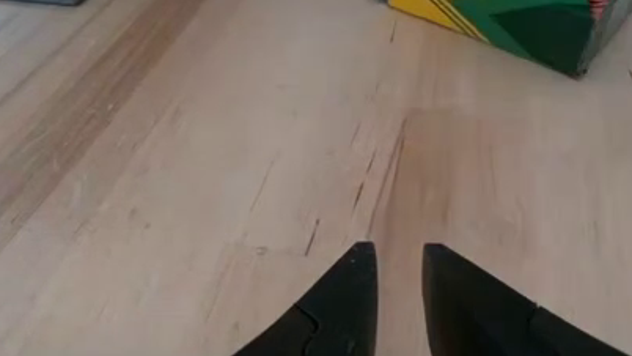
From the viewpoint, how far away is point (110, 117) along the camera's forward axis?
20.5cm

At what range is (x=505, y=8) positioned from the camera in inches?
8.06

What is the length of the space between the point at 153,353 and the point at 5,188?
8.8cm

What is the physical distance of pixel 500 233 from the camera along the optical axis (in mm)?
156

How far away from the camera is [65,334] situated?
0.148 meters

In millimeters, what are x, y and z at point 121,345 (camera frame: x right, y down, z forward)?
(-53, 46, 144)

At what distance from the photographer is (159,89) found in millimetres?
215

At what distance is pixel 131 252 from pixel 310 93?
0.090m

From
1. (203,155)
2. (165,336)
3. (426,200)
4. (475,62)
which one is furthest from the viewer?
(475,62)

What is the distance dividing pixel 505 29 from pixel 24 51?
21.5cm

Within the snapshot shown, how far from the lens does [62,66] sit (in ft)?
0.756

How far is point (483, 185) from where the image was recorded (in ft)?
0.553

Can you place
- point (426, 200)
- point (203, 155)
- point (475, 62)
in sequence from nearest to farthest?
1. point (426, 200)
2. point (203, 155)
3. point (475, 62)

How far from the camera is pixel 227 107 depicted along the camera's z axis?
203 mm

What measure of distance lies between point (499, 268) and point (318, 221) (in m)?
0.058

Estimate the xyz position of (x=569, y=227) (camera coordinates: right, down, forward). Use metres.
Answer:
(0.080, 0.016, 0.155)

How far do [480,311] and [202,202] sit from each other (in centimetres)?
11.9

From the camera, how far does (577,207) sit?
0.523 feet

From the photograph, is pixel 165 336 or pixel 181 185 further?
pixel 181 185

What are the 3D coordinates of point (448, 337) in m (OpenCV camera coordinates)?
(0.022, 0.026, 0.083)

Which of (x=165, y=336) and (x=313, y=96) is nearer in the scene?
(x=165, y=336)

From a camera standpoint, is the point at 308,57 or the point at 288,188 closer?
the point at 288,188

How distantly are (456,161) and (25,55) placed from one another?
0.196 meters
